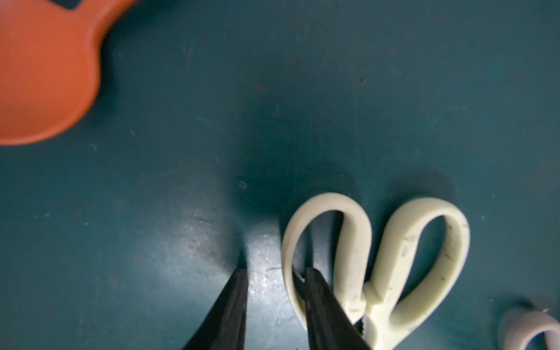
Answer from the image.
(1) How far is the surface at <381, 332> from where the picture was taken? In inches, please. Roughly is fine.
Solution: Close to 4in.
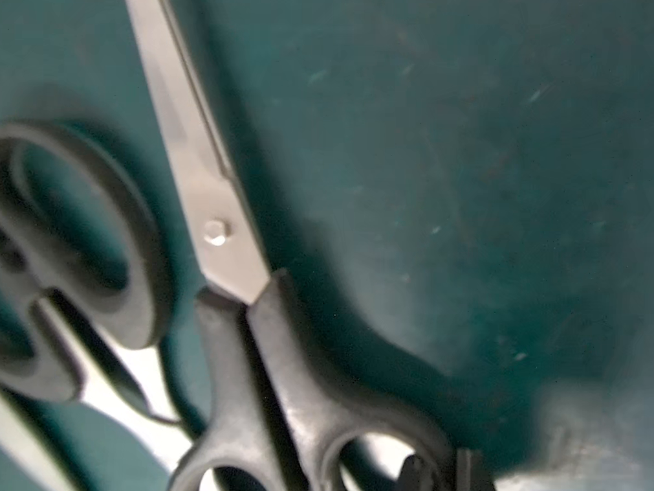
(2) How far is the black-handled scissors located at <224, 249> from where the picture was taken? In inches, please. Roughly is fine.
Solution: Close to 4in.
